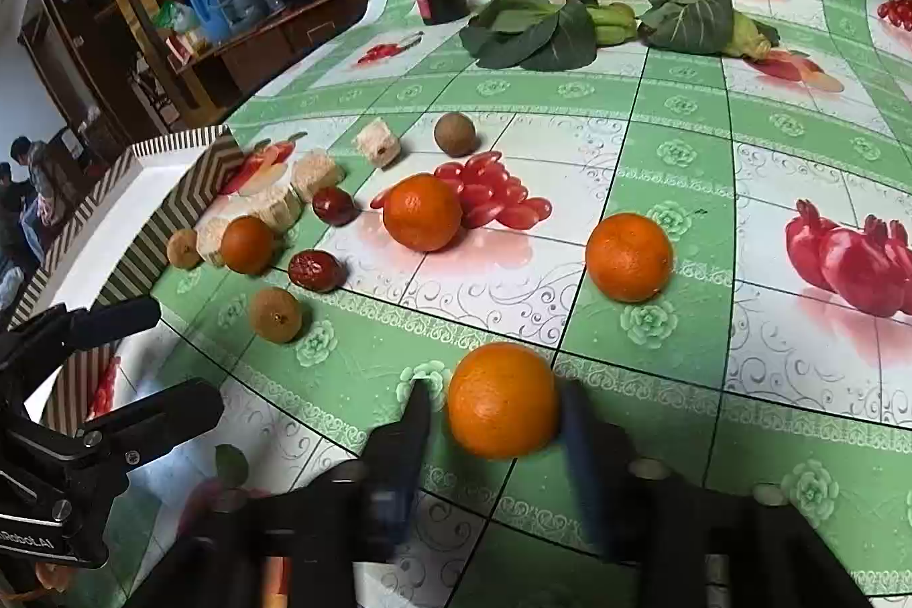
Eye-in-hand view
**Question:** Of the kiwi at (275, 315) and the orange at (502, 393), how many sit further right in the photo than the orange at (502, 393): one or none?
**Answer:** none

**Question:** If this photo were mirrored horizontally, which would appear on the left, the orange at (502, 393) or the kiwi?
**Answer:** the orange

